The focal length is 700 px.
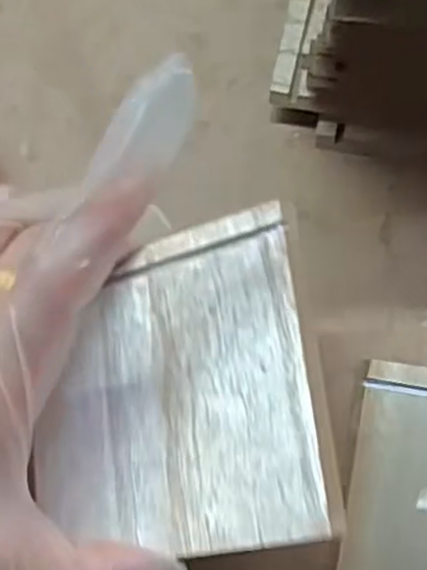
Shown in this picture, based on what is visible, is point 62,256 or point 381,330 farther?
point 381,330

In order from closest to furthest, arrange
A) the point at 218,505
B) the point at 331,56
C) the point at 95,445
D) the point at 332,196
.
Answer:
the point at 218,505, the point at 95,445, the point at 331,56, the point at 332,196

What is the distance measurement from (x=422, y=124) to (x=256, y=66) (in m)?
0.071

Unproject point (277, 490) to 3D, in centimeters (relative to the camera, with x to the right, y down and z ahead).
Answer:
(1.9, 6.1, 20.3)

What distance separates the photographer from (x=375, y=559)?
25.9cm

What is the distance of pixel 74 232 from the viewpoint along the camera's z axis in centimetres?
18.7

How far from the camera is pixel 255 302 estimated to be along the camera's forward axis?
0.748 ft

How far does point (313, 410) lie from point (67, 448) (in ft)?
0.293

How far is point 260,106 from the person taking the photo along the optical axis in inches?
12.14

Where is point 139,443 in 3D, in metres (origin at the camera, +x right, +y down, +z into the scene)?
(-0.024, 0.053, 0.227)

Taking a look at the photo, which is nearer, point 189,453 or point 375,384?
point 189,453

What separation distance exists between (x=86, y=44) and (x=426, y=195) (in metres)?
0.155

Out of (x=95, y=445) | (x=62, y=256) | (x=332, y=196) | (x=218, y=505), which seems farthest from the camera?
(x=332, y=196)

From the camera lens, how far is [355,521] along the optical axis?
0.865 feet

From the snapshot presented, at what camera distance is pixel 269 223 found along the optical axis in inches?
9.33

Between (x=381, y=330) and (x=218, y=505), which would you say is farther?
(x=381, y=330)

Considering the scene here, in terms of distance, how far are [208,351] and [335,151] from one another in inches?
4.47

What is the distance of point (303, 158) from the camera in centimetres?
30.1

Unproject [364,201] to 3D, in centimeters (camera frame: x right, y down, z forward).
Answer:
(6.0, -3.1, 29.5)

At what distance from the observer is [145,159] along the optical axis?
18.8 cm

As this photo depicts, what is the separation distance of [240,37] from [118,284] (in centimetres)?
12.6

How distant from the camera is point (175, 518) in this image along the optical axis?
0.698 feet

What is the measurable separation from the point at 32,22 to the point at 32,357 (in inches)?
7.44
